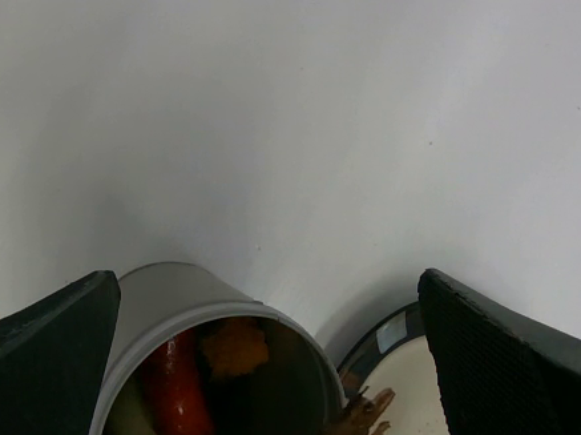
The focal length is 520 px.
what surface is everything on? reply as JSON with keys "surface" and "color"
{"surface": "plain, smooth-looking flat surface", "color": "white or light grey"}
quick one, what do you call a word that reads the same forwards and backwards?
It's called a palindrome.
If the gripper moves 3 cm in the direction it points, is it still short of the red sausage located at (177, 395), or not? True or false?
false
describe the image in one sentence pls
A wrist camera view of a pale surface, with two dark gripper fingers at the edges, a grey container holding a red sausage-like item and an orange-brown piece, and part of a dark-rimmed pale dish at the lower right.
Looking at the image, does the red sausage located at (177, 395) sit to the right of the end effector? True or false?
false
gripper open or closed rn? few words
Open, fingers wide apart.
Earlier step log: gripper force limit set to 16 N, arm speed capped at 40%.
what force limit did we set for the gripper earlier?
The gripper force limit was set to 16 N.
